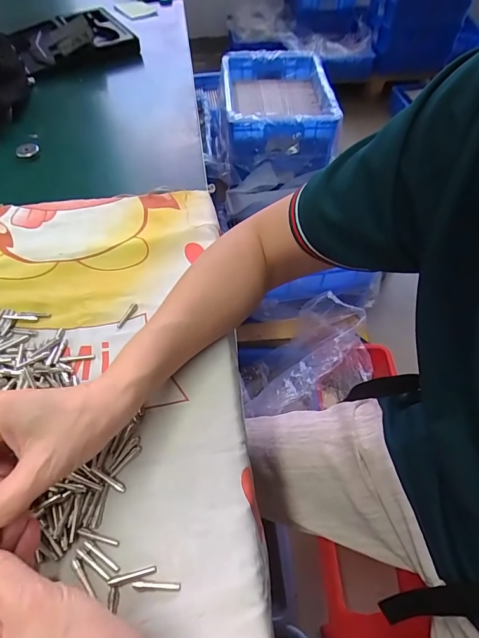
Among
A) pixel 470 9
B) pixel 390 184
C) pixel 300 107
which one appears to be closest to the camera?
pixel 390 184

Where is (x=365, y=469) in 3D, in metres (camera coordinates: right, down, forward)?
(0.152, 0.182, 0.464)

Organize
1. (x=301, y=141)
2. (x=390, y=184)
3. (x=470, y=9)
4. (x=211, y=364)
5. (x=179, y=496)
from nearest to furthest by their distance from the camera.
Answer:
1. (x=390, y=184)
2. (x=179, y=496)
3. (x=211, y=364)
4. (x=301, y=141)
5. (x=470, y=9)

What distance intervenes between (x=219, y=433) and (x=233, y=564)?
0.087m

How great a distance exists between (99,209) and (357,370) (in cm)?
65.7

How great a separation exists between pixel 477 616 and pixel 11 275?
0.540 meters

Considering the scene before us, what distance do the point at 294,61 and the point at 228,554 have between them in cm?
131.7

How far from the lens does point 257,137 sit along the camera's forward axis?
1.000 m

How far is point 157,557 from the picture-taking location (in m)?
0.253

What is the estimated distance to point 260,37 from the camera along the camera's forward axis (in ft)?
5.750

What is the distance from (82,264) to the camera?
40.0 cm

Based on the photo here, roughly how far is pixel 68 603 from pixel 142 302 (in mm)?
244

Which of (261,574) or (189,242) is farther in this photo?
(189,242)

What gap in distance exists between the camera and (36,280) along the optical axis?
39.0 cm

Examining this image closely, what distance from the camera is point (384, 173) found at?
0.247 meters

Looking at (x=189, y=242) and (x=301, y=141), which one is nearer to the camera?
(x=189, y=242)

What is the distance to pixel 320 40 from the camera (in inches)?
68.19

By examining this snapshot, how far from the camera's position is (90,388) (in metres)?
0.245

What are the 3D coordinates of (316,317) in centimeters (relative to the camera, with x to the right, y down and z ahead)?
(21.8, -0.4, 108.5)

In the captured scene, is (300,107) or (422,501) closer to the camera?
(422,501)

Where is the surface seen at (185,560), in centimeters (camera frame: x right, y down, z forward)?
(-3.5, 15.9, 25.2)

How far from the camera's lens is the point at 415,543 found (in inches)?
15.96

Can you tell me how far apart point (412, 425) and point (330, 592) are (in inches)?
21.37
